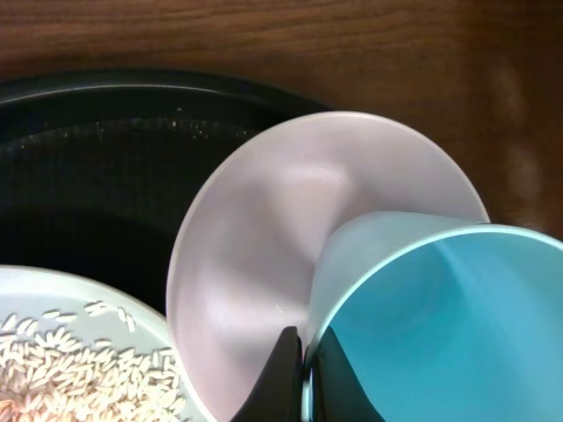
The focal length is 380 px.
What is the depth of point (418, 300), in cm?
15.7
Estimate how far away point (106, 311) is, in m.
0.155
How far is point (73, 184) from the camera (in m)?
0.157
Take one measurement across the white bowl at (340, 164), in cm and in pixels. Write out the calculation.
Actual size ≈ 10.6 cm
Opposite edges: (170, 332), (424, 137)
Size in pixels = √((424 - 170)² + (332 - 137)²) = 320 px
